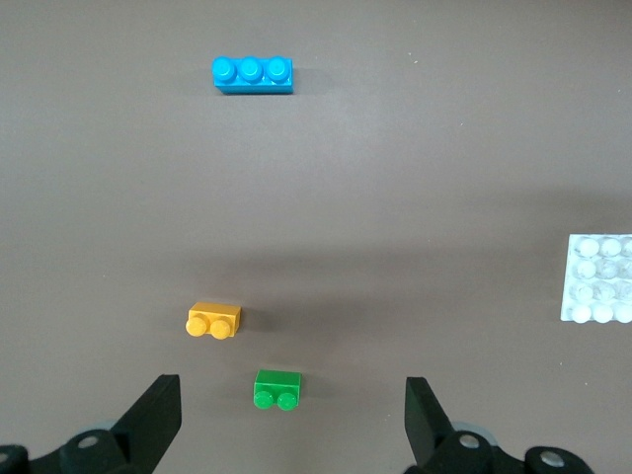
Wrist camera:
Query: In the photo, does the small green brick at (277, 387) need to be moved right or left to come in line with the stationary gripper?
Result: right
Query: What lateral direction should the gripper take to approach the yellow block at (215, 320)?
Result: left
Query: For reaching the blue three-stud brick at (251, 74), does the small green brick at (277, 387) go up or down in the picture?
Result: up
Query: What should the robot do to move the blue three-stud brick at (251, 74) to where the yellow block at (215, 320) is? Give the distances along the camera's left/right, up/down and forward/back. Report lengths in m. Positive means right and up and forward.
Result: -0.057, -0.297, 0.059
